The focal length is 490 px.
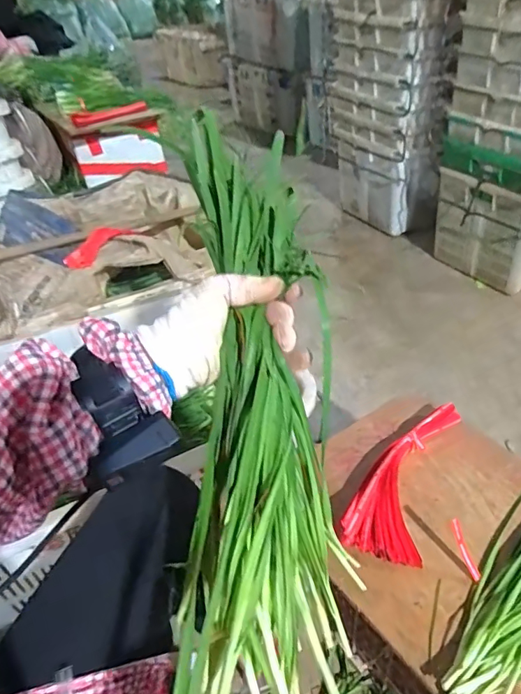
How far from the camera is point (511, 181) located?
58.21 inches

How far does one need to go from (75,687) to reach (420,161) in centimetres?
189.7

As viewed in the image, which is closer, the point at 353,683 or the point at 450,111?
the point at 353,683

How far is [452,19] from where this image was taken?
1483 millimetres

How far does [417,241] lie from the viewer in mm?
2257

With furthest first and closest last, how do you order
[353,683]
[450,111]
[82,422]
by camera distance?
[450,111], [353,683], [82,422]

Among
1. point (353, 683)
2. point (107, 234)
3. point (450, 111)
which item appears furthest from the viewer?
point (450, 111)

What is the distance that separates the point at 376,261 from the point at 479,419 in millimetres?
938

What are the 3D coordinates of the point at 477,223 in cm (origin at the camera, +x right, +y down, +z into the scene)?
(76.1, -41.3, 163.8)

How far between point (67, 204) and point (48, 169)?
10.55 inches

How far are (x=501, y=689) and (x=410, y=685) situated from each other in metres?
0.206

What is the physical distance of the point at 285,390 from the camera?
406 mm

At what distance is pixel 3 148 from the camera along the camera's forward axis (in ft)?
4.945

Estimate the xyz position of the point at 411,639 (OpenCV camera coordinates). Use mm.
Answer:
(181, 351, 520)

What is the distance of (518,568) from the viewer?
55.1 cm

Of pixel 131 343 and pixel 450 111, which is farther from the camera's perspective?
pixel 450 111

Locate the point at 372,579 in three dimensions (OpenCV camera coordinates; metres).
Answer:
(0.146, 0.301, 0.573)

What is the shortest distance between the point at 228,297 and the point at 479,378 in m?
1.123

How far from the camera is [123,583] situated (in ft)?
1.678

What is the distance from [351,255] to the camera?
193.6 centimetres

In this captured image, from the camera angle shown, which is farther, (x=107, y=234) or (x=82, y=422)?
(x=107, y=234)

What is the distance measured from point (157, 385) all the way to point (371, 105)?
1910mm

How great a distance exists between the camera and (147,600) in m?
0.503
